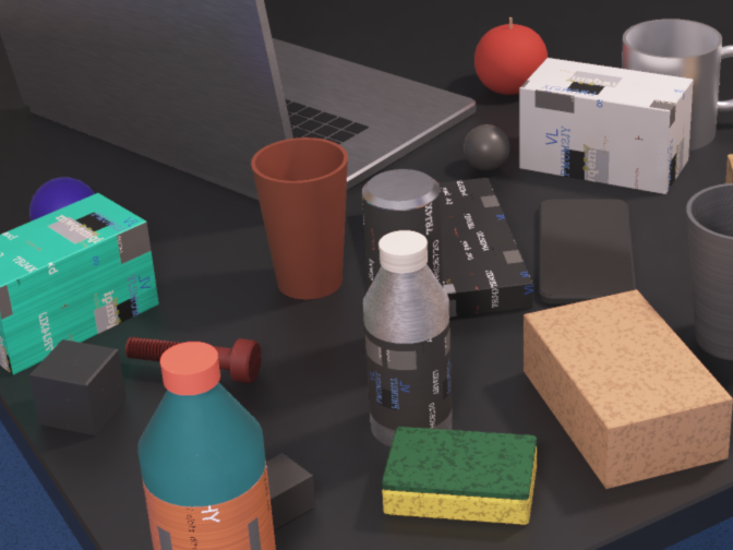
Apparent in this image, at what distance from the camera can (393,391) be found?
1014 mm

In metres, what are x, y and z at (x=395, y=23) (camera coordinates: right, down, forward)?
(0.030, -0.262, 1.646)

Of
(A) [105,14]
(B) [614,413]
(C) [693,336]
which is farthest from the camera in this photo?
(A) [105,14]

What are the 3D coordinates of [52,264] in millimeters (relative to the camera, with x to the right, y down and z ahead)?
(-223, -7, 1121)

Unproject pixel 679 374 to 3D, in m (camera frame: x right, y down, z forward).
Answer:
(0.200, 0.064, 1.009)

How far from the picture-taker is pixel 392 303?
985 mm

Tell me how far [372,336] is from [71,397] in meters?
0.212

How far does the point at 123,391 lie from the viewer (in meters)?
1.094

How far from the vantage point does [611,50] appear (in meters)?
1.559

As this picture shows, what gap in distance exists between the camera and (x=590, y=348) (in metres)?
1.039

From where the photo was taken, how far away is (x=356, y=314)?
3.864ft

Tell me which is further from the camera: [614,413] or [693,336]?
[693,336]

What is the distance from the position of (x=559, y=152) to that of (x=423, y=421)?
0.387 m

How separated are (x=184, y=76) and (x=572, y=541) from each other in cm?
54.8

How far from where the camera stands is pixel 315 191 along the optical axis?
1.142 m

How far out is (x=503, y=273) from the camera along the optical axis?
1.174 metres

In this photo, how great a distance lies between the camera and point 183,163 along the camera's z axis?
4.519 feet

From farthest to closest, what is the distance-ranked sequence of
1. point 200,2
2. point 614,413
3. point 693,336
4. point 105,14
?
point 105,14
point 200,2
point 693,336
point 614,413

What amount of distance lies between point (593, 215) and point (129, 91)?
1.367 ft

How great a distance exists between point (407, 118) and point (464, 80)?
117 mm

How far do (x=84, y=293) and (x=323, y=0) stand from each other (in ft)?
2.167

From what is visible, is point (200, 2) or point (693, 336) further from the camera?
point (200, 2)
